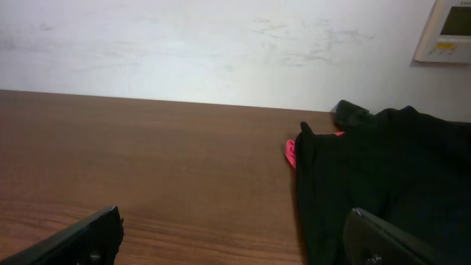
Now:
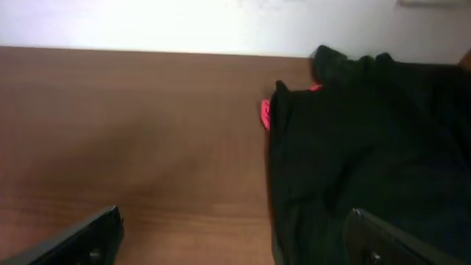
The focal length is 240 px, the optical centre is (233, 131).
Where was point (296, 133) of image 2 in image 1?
[324, 169]
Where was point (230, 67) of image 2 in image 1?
[254, 116]
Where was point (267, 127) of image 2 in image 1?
[293, 165]
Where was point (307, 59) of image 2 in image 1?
[328, 113]
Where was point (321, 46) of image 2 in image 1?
[342, 100]
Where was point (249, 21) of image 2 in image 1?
[273, 77]
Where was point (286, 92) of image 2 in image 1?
[311, 133]
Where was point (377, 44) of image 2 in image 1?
[398, 101]
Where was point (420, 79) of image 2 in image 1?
[451, 130]
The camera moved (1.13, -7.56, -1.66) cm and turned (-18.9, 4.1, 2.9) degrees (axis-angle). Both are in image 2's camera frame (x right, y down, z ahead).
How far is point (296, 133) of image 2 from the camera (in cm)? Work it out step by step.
Same point in image 1: (324, 169)
Lens distortion: small
Without the rotation = (324, 169) rotated by (18.9, -4.1, -2.9) degrees = (305, 85)
Disparity in y = 85 − 133 = -48 px
Pixels from centre = 85 − 131 = -46 px
Depth = (focal length × move down − pixels from centre × move ahead) ÷ disparity = (240 × (-7.56) − (-46) × (-1.66)) ÷ (-48) = (-1814.4 − 76.36) ÷ (-48) = -1890.76 ÷ (-48) = 39.4 cm
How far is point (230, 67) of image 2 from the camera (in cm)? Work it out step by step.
Same point in image 1: (254, 116)
Lens distortion: small
Without the rotation = (254, 116) rotated by (18.9, -4.1, -2.9) degrees = (235, 31)
Disparity in y = 31 − 67 = -36 px
Pixels from centre = 31 − 131 = -100 px
Depth = (focal length × move down − pixels from centre × move ahead) ÷ disparity = (240 × (-7.56) − (-100) × (-1.66)) ÷ (-36) = (-1814.4 − 166) ÷ (-36) = -1980.4 ÷ (-36) = 55.0 cm
